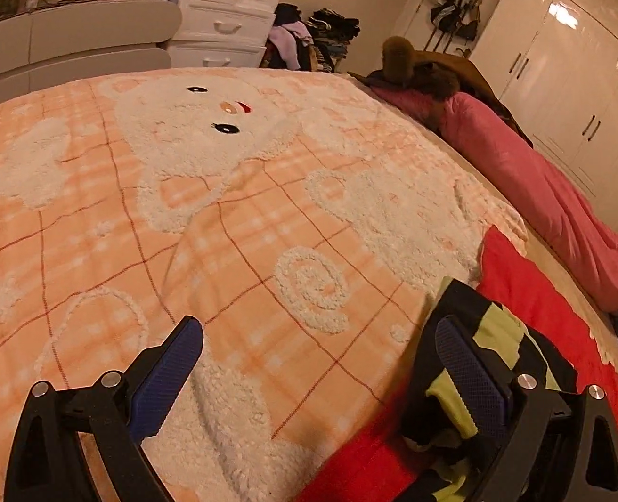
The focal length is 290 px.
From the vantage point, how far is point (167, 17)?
72.3 cm

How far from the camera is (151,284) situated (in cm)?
16.5

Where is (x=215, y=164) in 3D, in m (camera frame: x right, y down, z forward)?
(-0.093, -0.085, 0.269)

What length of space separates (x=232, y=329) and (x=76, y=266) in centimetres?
11.6

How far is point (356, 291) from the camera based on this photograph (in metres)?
0.229

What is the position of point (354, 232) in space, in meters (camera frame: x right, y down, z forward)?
(0.044, -0.018, 0.279)

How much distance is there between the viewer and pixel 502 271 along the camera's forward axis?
0.292m

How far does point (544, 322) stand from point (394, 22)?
130.67 inches

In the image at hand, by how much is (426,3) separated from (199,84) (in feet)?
10.533

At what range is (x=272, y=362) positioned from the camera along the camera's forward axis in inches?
6.52

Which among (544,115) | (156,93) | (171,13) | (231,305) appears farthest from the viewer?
(544,115)

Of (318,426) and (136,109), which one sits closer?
(318,426)

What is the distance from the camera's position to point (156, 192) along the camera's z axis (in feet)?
0.711

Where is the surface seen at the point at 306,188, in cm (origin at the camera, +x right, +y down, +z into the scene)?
(-0.3, -6.5, 29.8)

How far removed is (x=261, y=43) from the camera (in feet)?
3.865

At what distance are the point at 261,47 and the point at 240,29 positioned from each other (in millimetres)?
177

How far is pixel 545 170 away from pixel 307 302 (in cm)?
80.5

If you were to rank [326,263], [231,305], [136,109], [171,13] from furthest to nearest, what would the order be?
[171,13]
[136,109]
[326,263]
[231,305]

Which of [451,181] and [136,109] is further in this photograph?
[451,181]

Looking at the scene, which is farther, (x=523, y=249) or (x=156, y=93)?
(x=523, y=249)

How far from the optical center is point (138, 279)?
164 mm

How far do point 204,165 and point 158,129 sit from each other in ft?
0.285

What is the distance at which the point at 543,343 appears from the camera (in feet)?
0.721
